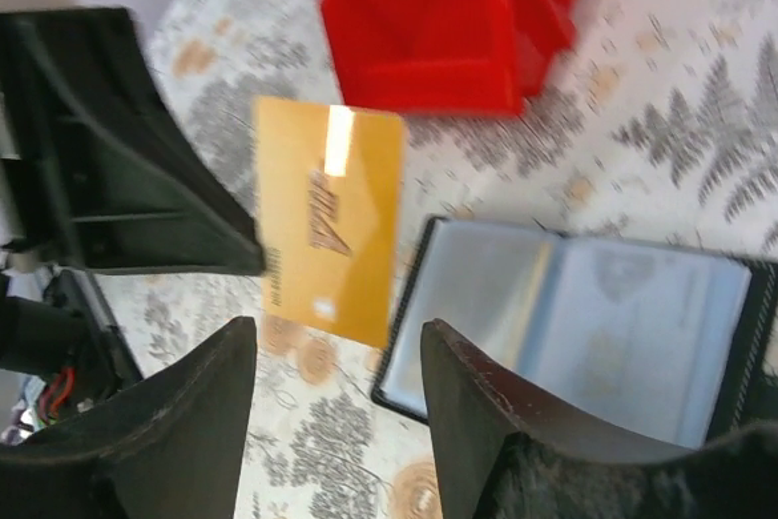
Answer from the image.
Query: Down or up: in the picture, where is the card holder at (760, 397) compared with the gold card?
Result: Down
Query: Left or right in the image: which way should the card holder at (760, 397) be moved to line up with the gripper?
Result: Left
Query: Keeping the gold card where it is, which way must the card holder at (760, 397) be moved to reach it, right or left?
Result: Left
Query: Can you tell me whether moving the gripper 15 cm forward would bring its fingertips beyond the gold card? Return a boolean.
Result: True
